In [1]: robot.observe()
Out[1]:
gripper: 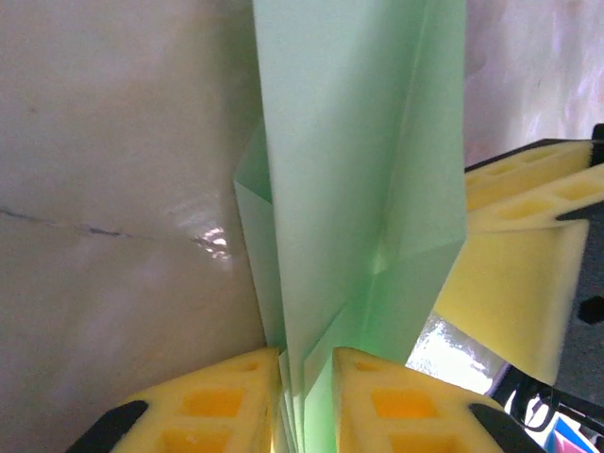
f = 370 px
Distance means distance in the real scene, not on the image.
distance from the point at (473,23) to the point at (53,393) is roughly fifteen centimetres
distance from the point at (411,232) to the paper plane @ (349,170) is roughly two centimetres
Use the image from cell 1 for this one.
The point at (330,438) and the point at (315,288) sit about five centimetres from each other.
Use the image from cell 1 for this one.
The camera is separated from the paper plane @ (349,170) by nine centimetres.
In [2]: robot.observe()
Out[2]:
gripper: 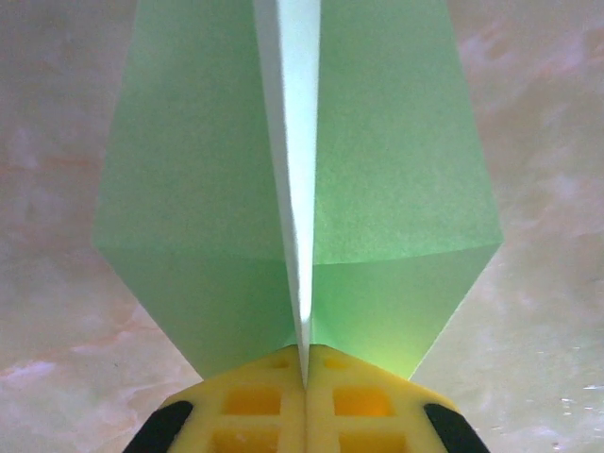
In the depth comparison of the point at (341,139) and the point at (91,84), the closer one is the point at (341,139).
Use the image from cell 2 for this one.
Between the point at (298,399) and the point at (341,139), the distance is five centimetres.
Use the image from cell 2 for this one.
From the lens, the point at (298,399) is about seven centimetres away.
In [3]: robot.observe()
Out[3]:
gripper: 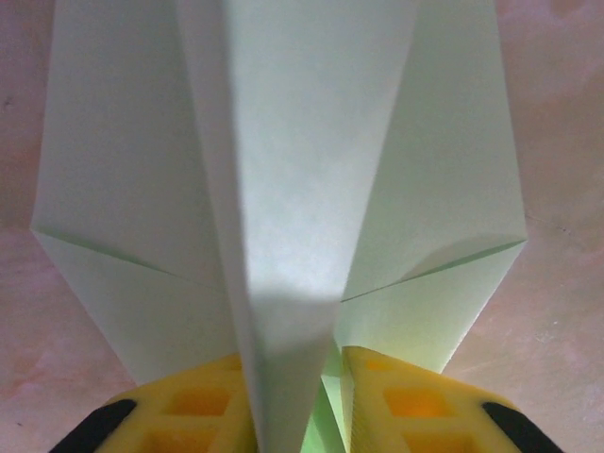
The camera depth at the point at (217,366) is eight centimetres.
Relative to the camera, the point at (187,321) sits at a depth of nine centimetres.
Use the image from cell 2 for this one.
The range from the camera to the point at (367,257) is seven centimetres.
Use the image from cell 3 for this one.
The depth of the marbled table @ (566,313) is nine centimetres.
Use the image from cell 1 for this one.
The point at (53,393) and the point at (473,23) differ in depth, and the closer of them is the point at (53,393).
